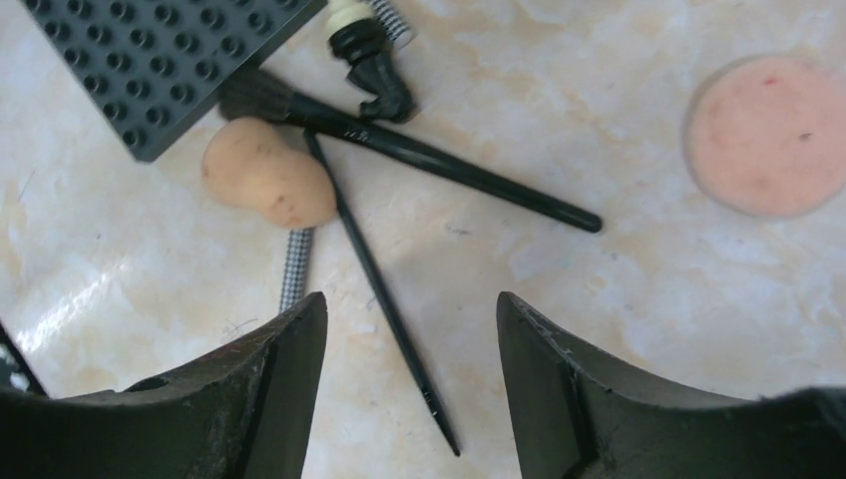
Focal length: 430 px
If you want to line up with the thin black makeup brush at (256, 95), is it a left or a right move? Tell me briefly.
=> Confirmed: left.
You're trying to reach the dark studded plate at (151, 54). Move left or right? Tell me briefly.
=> From what I can see, left.
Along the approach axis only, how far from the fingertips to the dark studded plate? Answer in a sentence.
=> The dark studded plate is 11.3 centimetres ahead.
